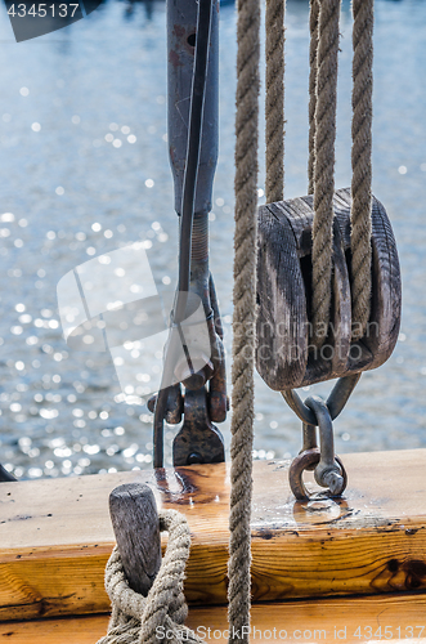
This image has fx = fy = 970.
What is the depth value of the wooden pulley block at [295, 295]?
The depth of the wooden pulley block at [295, 295] is 84.1 cm.
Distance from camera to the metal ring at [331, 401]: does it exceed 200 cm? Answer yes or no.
no
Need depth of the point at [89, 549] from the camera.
Looking through the camera, the point at [89, 549] is about 92.4 cm away.
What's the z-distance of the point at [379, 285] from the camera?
From where the picture was taken, the point at [379, 285] is about 86.4 cm away.
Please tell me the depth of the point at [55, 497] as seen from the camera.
Along the camera's viewing axis, the point at [55, 497] is 103.3 cm out.
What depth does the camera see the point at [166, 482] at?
Along the camera's viewing axis, the point at [166, 482] is 106.3 cm out.
